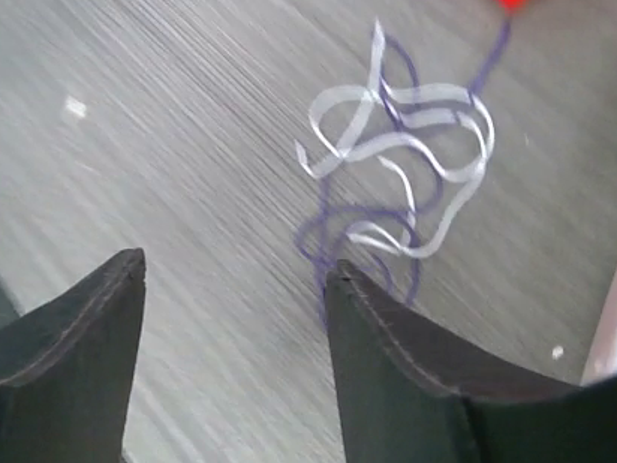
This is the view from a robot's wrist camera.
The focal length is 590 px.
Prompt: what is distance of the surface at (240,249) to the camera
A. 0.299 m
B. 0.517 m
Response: A

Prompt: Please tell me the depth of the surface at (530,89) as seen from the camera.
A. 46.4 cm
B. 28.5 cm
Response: B

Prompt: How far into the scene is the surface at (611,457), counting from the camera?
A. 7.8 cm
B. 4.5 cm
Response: B

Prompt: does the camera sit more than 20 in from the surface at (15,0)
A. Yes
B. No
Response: B

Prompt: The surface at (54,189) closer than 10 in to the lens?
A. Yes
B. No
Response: B

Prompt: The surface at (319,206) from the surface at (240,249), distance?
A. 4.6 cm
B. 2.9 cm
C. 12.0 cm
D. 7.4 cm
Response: A

